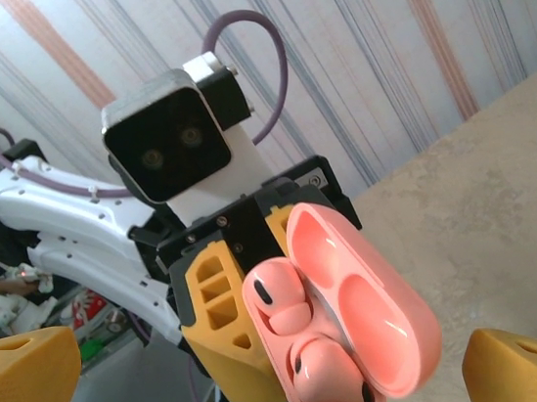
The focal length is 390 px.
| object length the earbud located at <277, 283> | 2.1 centimeters |
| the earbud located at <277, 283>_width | 1.4 centimeters |
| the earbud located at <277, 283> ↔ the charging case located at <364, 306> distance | 2.6 centimeters |
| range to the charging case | 9.3 centimeters |
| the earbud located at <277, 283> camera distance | 10.8 centimeters |
